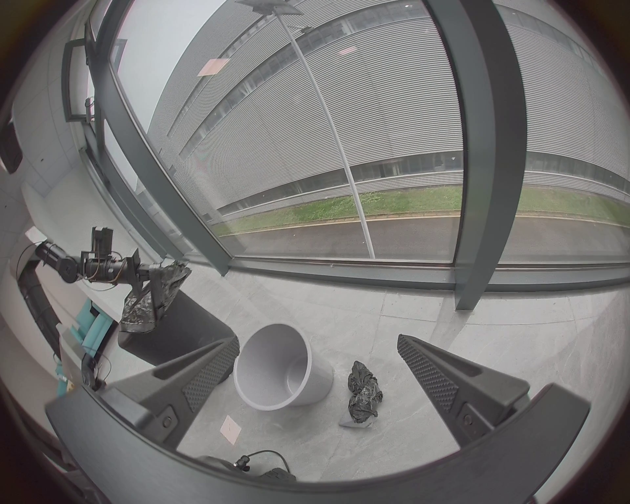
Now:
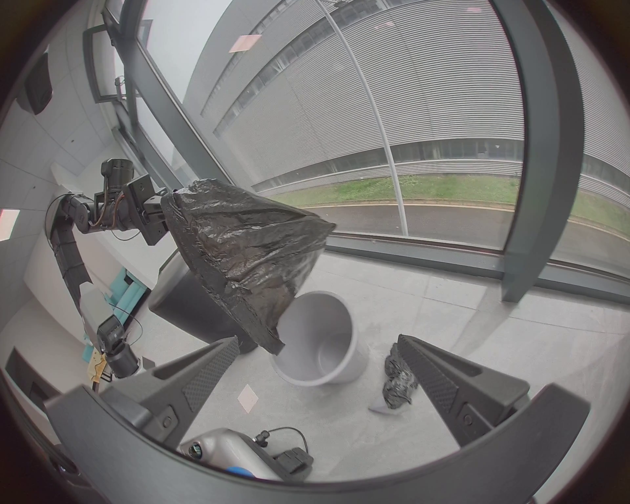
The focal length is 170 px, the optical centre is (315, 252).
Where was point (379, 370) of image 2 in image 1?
[345, 388]
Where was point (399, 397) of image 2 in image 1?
[363, 412]
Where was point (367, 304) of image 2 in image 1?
[328, 326]
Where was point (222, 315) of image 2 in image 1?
[190, 347]
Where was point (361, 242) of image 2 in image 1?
[320, 266]
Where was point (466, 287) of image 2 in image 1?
[420, 302]
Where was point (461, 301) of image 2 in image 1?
[417, 315]
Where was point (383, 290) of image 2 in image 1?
[343, 311]
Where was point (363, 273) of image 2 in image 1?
[324, 296]
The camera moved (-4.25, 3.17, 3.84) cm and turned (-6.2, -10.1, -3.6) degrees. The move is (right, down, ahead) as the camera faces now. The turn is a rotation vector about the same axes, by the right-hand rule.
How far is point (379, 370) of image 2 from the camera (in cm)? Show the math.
Match in image 1: (345, 388)
Lens distortion: too large to triangulate
Depth ≈ 42.9 cm
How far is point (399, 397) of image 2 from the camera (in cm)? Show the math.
Match in image 1: (363, 412)
Lens distortion: too large to triangulate
Depth ≈ 30.5 cm
